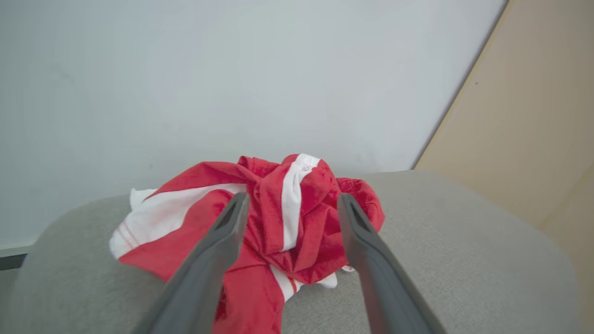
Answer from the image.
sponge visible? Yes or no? No
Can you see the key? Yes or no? No
